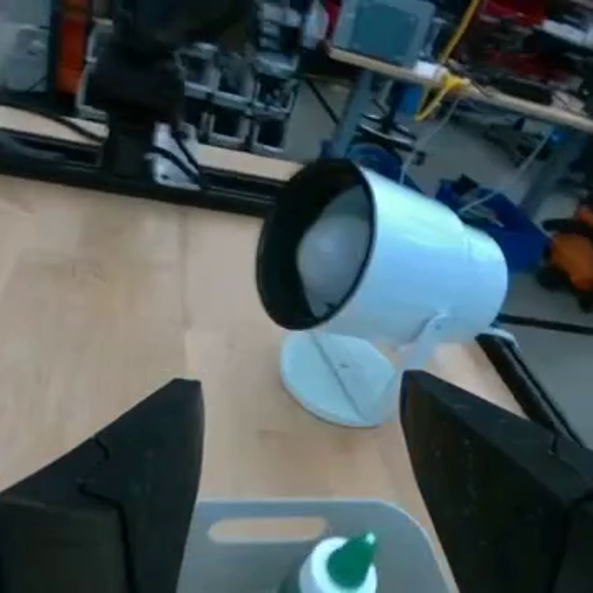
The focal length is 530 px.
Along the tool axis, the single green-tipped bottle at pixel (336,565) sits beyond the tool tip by 2.1 in.
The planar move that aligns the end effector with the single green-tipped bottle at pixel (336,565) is 0.8 in right and 4.2 in down.
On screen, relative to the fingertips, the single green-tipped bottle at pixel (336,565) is lower.
